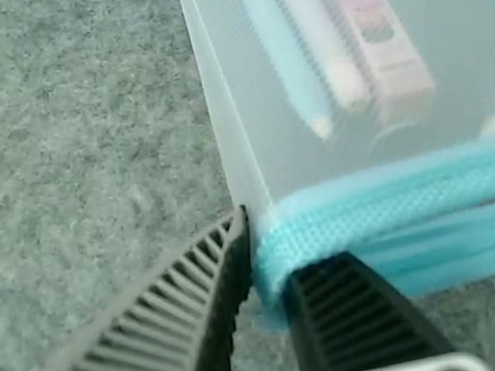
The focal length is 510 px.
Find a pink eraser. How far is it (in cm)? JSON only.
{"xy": [399, 75], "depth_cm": 18.1}
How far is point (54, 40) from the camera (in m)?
0.221
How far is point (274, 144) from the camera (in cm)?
16.7
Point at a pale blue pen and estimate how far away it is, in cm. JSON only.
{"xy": [301, 84], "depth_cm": 18.1}
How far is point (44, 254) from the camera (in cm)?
18.5
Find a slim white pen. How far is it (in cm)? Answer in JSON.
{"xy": [347, 84], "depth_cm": 18.0}
